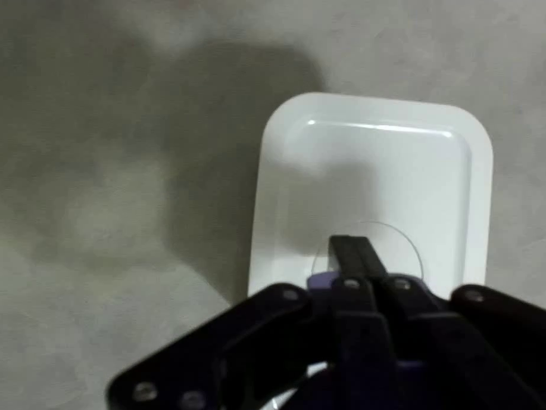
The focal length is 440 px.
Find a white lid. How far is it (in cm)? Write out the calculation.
Position in the image: (417, 173)
Endpoints: (256, 192), (490, 209)
Size in pixels = √((490 - 256)² + (209 - 192)²) = 235 px
True size ≈ 10.6 cm
Distance = focal length · true size / size in pixels = 440 · 10.6 / 235 = 19.8 cm
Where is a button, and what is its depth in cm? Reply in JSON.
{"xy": [399, 257], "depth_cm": 19.6}
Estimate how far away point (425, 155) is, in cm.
19.5
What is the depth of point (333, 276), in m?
0.147
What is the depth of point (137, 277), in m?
0.344
